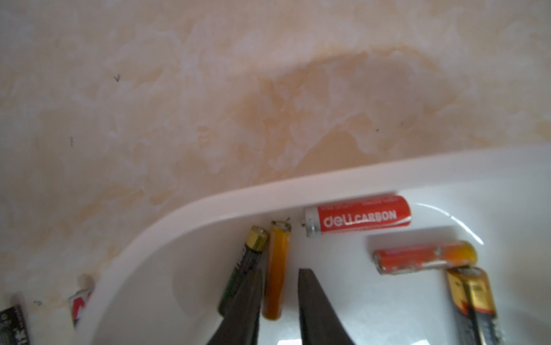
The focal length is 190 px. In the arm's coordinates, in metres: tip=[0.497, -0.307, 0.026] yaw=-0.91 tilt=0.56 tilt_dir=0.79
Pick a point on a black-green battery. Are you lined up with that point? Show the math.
Black-green battery: at (259, 235)
Where the gripper would land: (278, 278)
Offset right in the image ≈ -0.010 m
Offset up in the image ≈ 0.019 m
Image right, in the arm's axes = (cos(yaw), sin(yaw)) = (cos(-0.91), sin(-0.91)) = (0.614, -0.790)
Image up, in the arm's axes = (-sin(yaw), cos(yaw)) = (0.790, 0.614)
Move = offset right × image right + offset up × image up = -0.010 × (0.614, -0.790) + 0.019 × (0.790, 0.614) = (0.009, 0.020) m
New position = tip + move = (0.497, -0.307) + (0.009, 0.020) = (0.506, -0.287) m
Length of the move = √(0.009² + 0.020²) = 0.022 m
Lined up (within 0.02 m)? 0.022 ≥ 0.02, so no
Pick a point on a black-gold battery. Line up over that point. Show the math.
Black-gold battery: at (475, 313)
Where the gripper would land: (278, 278)
Offset right in the image ≈ 0.089 m
Offset up in the image ≈ -0.011 m
Image right, in the arm's axes = (cos(yaw), sin(yaw)) = (cos(-0.91), sin(-0.91)) = (0.614, -0.790)
Image up, in the arm's axes = (-sin(yaw), cos(yaw)) = (0.790, 0.614)
Move = offset right × image right + offset up × image up = 0.089 × (0.614, -0.790) + (-0.011) × (0.790, 0.614) = (0.046, -0.077) m
New position = tip + move = (0.497, -0.307) + (0.046, -0.077) = (0.543, -0.384) m
Length of the move = √(0.046² + (-0.077)²) = 0.090 m
Lined up already (within 0.02 m)? 0.090 ≥ 0.02, so no
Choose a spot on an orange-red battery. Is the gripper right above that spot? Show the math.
Orange-red battery: at (400, 260)
Where the gripper would land: (278, 278)
Offset right in the image ≈ 0.059 m
Offset up in the image ≈ 0.010 m
Image right, in the arm's axes = (cos(yaw), sin(yaw)) = (cos(-0.91), sin(-0.91)) = (0.614, -0.790)
Image up, in the arm's axes = (-sin(yaw), cos(yaw)) = (0.790, 0.614)
Move = offset right × image right + offset up × image up = 0.059 × (0.614, -0.790) + 0.010 × (0.790, 0.614) = (0.044, -0.040) m
New position = tip + move = (0.497, -0.307) + (0.044, -0.040) = (0.541, -0.347) m
Length of the move = √(0.044² + (-0.040)²) = 0.059 m
Lined up (within 0.02 m)? 0.059 ≥ 0.02, so no
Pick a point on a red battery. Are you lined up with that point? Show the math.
Red battery: at (370, 213)
Where the gripper would land: (278, 278)
Offset right in the image ≈ 0.044 m
Offset up in the image ≈ 0.030 m
Image right, in the arm's axes = (cos(yaw), sin(yaw)) = (cos(-0.91), sin(-0.91)) = (0.614, -0.790)
Image up, in the arm's axes = (-sin(yaw), cos(yaw)) = (0.790, 0.614)
Move = offset right × image right + offset up × image up = 0.044 × (0.614, -0.790) + 0.030 × (0.790, 0.614) = (0.051, -0.016) m
New position = tip + move = (0.497, -0.307) + (0.051, -0.016) = (0.548, -0.323) m
Length of the move = √(0.051² + (-0.016)²) = 0.053 m
Lined up (within 0.02 m)? 0.053 ≥ 0.02, so no
